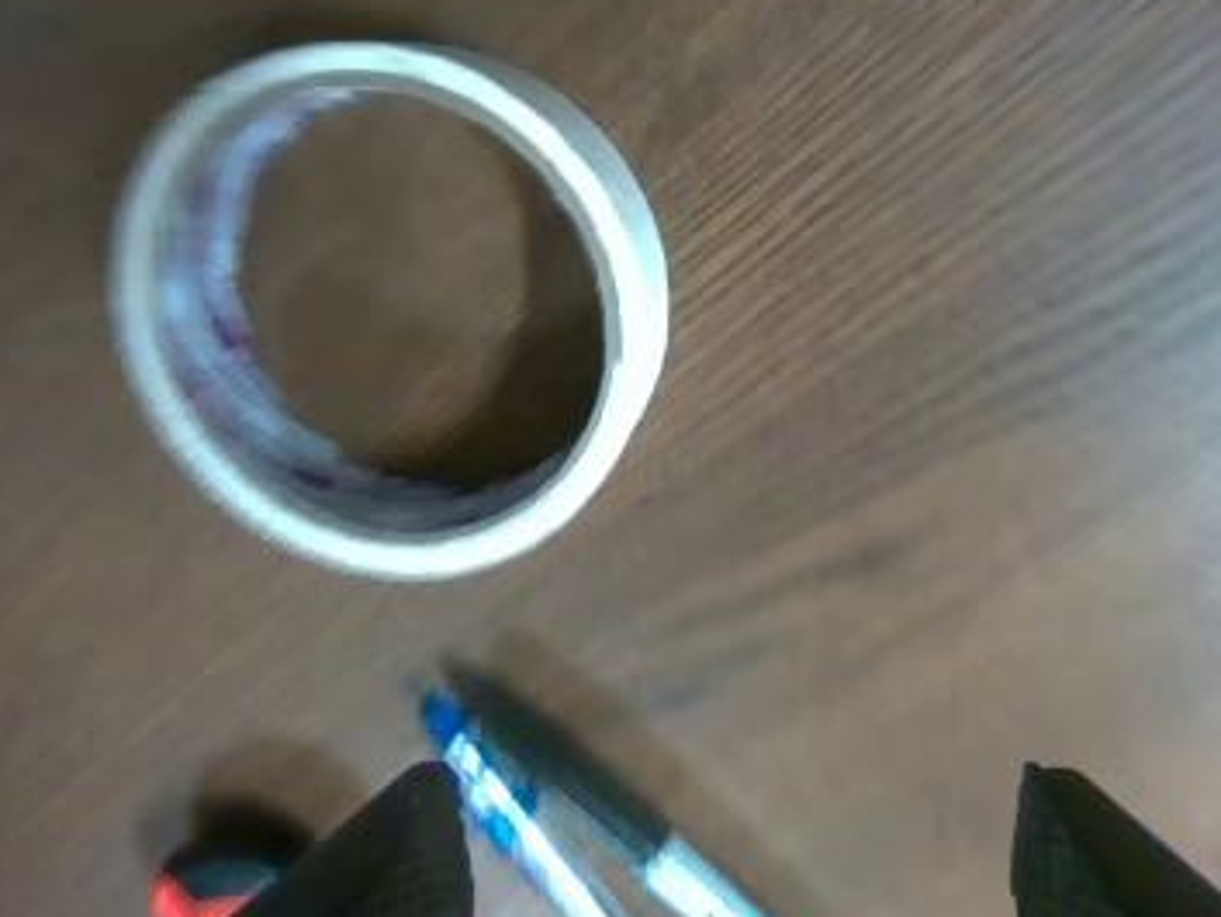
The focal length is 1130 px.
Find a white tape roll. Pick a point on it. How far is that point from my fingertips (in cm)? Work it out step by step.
Where the fingertips would meet: at (745, 820), depth ≈ 9.5 cm
White tape roll: at (385, 527), depth ≈ 20.5 cm
Ahead = object depth - fingertip depth = 20.5 - 9.5 = 11.0 cm
Right of the fingertips ≈ -6.6 cm
Down from the fingertips ≈ -1.3 cm
Distance = sqrt(ahead^2 + right^2 + down^2) = sqrt(11.0^2 + (-6.6)^2 + (-1.3)^2) = 12.9 cm
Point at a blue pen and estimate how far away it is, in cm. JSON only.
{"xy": [499, 811], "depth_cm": 23.7}
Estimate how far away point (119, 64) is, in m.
0.203
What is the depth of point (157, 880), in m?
0.260
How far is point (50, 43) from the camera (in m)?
0.203
